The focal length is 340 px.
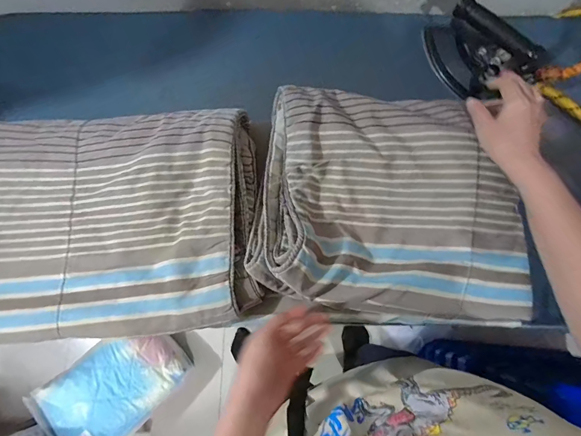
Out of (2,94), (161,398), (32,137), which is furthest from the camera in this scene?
(161,398)

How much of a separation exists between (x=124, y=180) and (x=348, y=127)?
1.167ft

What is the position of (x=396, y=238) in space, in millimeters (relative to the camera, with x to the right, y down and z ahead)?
(159, 30, 504)

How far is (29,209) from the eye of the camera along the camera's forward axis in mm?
527

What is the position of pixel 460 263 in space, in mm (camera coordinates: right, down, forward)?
(241, 64, 474)

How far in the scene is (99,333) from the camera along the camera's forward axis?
482 mm

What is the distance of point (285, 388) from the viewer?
41.5 centimetres

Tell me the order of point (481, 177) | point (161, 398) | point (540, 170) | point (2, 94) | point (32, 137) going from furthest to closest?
point (161, 398), point (2, 94), point (32, 137), point (481, 177), point (540, 170)

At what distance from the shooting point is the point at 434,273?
18.73 inches

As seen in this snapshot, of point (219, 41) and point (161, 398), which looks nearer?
point (219, 41)

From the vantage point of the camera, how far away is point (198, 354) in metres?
1.331

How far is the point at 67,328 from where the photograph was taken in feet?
1.578

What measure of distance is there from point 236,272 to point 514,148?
38.9 centimetres

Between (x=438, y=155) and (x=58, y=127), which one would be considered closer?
(x=438, y=155)

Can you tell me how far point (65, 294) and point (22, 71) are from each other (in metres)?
0.516

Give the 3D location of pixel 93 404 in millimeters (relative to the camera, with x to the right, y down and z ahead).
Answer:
(-619, 588, 1065)

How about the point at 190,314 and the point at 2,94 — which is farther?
the point at 2,94

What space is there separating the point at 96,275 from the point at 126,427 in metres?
0.852

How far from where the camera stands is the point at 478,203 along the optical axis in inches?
19.13

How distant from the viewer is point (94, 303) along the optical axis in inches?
19.27

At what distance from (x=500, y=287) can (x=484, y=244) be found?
0.065 meters

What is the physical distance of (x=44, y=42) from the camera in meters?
0.715

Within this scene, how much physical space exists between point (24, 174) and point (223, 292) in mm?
378
